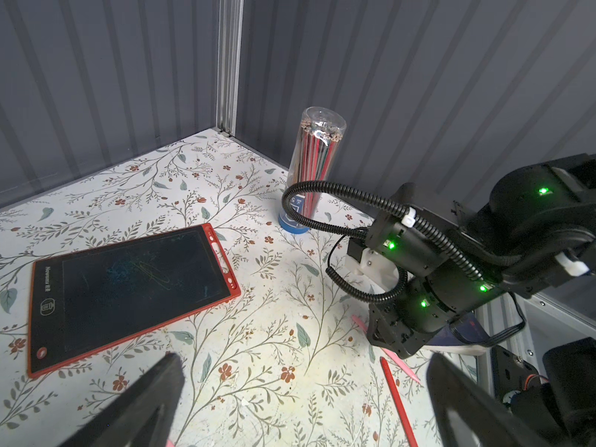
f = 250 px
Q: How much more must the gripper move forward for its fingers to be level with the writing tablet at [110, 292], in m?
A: Around 0.184 m forward.
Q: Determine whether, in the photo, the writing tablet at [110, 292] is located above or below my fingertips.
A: The writing tablet at [110, 292] appears above the fingertips in the photo.
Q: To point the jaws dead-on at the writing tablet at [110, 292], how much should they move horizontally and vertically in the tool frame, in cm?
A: Shift 24.3 cm to the left and 12.9 cm down.
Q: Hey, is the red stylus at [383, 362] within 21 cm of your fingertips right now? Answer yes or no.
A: no
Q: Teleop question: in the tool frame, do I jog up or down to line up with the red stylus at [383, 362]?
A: To aim directly at the red stylus at [383, 362], the end effector must shift, in its own frame, down.
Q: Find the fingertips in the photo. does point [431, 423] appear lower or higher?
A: In the photo, point [431, 423] appears lower than the fingertips.
